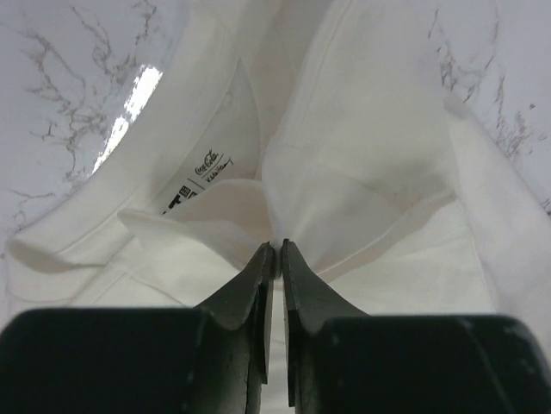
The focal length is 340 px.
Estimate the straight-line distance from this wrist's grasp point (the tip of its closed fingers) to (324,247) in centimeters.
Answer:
5.7

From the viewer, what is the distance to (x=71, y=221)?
0.573 ft

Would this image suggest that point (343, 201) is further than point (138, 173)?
Yes

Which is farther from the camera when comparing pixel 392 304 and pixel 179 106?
pixel 392 304

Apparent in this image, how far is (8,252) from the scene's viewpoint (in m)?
0.17

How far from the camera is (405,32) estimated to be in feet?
0.56

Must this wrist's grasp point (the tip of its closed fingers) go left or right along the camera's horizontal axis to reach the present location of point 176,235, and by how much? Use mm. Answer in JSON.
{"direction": "left", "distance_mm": 55}

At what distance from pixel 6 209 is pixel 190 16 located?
130mm

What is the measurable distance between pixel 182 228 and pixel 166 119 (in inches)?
2.22

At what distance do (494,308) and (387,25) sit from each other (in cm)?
22.1

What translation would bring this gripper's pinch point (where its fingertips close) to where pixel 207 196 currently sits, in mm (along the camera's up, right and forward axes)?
(25, -37, 30)

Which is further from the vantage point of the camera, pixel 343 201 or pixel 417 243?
pixel 417 243

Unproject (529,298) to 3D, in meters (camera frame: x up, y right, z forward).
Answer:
(-0.076, 0.209, 0.280)

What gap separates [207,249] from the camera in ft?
0.62

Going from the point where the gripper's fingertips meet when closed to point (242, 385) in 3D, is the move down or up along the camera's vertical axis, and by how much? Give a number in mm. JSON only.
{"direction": "down", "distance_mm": 18}

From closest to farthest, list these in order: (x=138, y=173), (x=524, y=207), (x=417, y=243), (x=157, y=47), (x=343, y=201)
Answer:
(x=157, y=47) → (x=138, y=173) → (x=343, y=201) → (x=417, y=243) → (x=524, y=207)

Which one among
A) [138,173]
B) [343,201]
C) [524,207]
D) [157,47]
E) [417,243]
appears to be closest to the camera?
[157,47]

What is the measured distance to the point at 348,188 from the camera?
0.641 feet

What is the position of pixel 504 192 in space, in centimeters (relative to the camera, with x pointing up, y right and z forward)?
(1.1, 15.1, 22.5)

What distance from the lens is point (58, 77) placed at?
14.9cm

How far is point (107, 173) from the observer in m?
0.17

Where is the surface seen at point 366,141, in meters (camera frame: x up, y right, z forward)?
(0.037, 0.048, 0.187)

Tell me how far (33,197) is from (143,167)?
5.6cm

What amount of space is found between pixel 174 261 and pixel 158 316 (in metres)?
0.17

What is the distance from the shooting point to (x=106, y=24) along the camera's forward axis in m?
0.14

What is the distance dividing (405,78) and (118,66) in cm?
14.3

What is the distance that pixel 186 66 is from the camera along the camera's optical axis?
15.8 centimetres
